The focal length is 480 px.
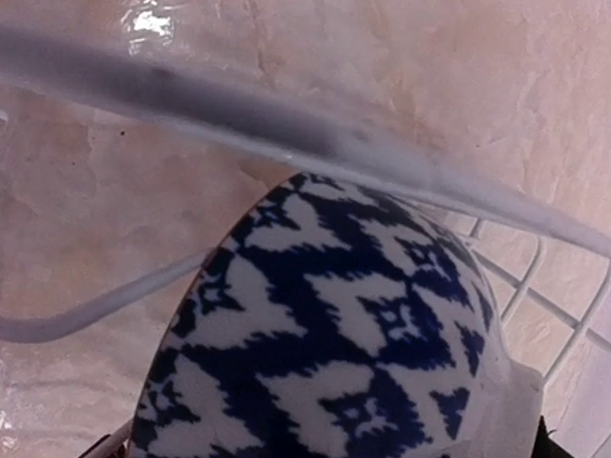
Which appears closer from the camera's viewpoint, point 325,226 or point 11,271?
point 325,226

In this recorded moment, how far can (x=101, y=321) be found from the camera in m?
0.154

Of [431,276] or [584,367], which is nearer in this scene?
[431,276]

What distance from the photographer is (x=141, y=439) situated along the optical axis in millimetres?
62

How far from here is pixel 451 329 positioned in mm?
73

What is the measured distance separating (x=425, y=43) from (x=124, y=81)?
0.336 feet

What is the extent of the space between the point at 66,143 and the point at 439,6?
0.433ft

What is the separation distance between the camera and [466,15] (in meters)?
0.158

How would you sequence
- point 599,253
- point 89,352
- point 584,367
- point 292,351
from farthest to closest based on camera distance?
1. point 584,367
2. point 599,253
3. point 89,352
4. point 292,351

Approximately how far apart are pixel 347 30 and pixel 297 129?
3.6cm

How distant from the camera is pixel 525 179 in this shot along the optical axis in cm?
21.2

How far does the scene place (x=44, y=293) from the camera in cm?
14.1

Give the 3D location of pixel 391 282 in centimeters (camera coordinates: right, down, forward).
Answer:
(1.4, 0.8, 7.4)

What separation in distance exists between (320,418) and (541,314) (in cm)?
26.6

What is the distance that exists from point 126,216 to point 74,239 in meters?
0.019

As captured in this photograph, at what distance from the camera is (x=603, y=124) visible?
0.728 feet

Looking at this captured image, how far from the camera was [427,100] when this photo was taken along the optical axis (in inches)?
6.62

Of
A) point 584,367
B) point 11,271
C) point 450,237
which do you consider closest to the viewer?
point 450,237

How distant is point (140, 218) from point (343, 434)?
10.5cm

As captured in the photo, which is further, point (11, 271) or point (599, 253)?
point (599, 253)

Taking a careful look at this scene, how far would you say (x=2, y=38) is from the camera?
0.338 feet

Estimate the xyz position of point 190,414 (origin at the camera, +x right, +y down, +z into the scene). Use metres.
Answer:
(-0.016, 0.026, 0.062)

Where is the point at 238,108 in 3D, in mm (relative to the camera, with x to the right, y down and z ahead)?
(-21, -37, 141)
